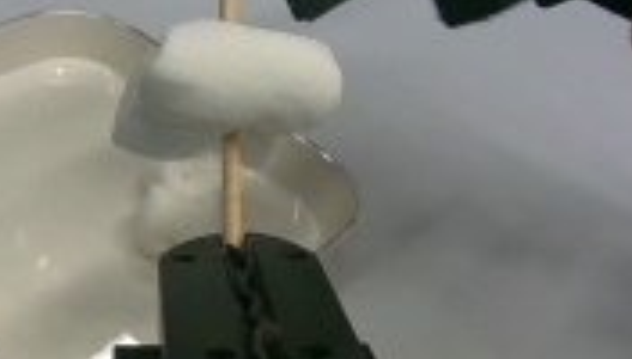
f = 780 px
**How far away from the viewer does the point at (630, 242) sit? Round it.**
around 0.34 meters

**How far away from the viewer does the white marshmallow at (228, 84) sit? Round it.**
around 0.14 meters

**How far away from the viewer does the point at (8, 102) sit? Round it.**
around 0.28 meters

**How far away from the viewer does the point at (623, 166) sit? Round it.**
around 0.39 meters

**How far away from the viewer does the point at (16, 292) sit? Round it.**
around 0.21 meters

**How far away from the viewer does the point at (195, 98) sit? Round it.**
around 0.14 meters

